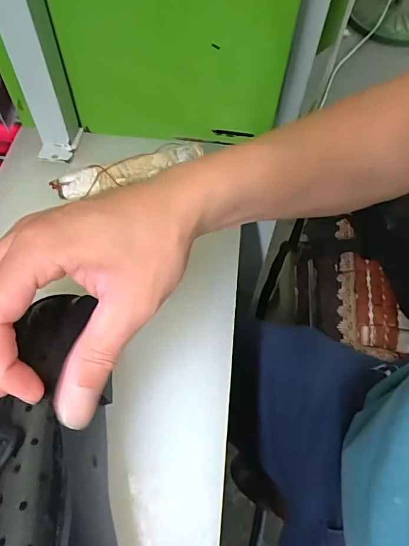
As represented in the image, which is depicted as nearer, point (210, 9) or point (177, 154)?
point (210, 9)

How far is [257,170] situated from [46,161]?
24.7cm

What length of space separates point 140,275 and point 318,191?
0.145 meters

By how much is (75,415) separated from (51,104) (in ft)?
0.954

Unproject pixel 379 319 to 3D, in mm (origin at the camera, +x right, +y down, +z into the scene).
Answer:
(249, 67, 582)

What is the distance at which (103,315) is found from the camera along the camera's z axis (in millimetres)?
216

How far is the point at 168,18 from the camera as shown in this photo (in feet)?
1.186

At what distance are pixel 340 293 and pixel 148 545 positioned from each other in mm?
461

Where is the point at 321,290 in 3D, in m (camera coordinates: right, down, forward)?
(0.180, 0.028, 0.630)

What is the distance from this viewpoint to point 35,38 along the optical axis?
32.0 cm

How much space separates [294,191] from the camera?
27.5 cm

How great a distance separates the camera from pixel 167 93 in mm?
456

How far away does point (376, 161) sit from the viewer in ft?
0.930

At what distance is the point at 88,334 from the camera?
21.5cm

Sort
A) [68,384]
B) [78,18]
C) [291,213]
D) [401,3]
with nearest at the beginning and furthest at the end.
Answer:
[68,384]
[291,213]
[78,18]
[401,3]

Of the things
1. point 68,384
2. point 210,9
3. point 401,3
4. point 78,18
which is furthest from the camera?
point 401,3

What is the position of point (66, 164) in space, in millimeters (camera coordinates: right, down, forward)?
(-136, -107, 404)

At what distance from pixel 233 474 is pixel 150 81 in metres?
0.750

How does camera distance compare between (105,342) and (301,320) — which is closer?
(105,342)

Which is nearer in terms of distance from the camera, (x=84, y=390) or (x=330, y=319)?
(x=84, y=390)

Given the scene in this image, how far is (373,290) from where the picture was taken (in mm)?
601

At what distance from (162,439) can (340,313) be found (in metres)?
0.406

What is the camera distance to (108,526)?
0.231 m
